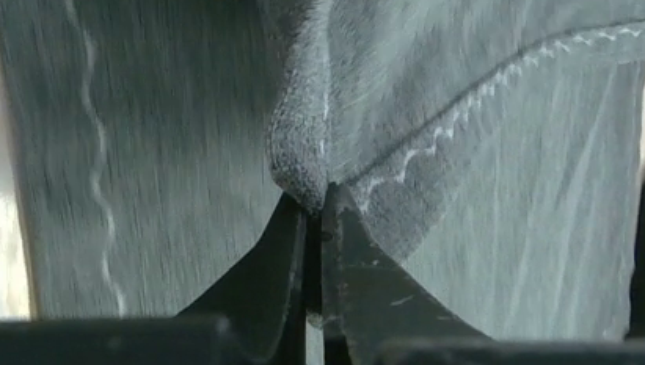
The estimated depth of point (459, 353) from the camera is 3.4 cm.
Between point (341, 278) and point (521, 80), the one closer to the camera is point (341, 278).
The camera is separated from point (160, 32) by 17.5 cm.
